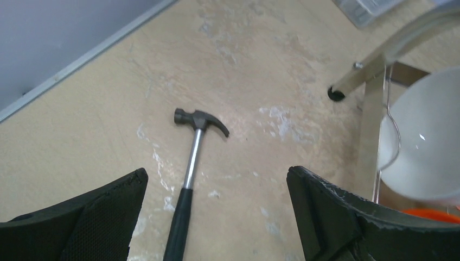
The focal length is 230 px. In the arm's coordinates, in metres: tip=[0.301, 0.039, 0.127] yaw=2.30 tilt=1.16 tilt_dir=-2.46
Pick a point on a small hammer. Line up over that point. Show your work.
Small hammer: at (198, 119)
Spot straight below the gripper: (212, 189)
Error right in the picture ≈ -0.019 m
Error up in the picture ≈ 0.075 m
Picture right, in the arm's axes = (cos(yaw), sin(yaw)) = (cos(2.30), sin(2.30)) = (-0.666, 0.746)
Picture up, in the arm's axes = (-sin(yaw), cos(yaw)) = (-0.746, -0.666)
Move = error right × picture right + error up × picture up = -0.019 × (-0.666, 0.746) + 0.075 × (-0.746, -0.666) = (-0.043, -0.064) m
New position = tip + move = (0.301, 0.039) + (-0.043, -0.064) = (0.258, -0.025) m
Distance to move = √((-0.043)² + (-0.064)²) = 0.077 m
Lined up before the move (within 0.02 m)? 0.077 ≥ 0.02, so no
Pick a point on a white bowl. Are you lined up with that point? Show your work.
White bowl: at (422, 176)
Spot straight below the gripper: (212, 189)
Error right in the picture ≈ 0.181 m
Error up in the picture ≈ 0.006 m
Picture right, in the arm's axes = (cos(yaw), sin(yaw)) = (cos(2.30), sin(2.30)) = (-0.666, 0.746)
Picture up, in the arm's axes = (-sin(yaw), cos(yaw)) = (-0.746, -0.666)
Move = error right × picture right + error up × picture up = 0.181 × (-0.666, 0.746) + 0.006 × (-0.746, -0.666) = (-0.125, 0.131) m
New position = tip + move = (0.301, 0.039) + (-0.125, 0.131) = (0.176, 0.170) m
Distance to move = √((-0.125)² + 0.131²) = 0.181 m
Lined up (within 0.02 m)? 0.181 ≥ 0.02, so no
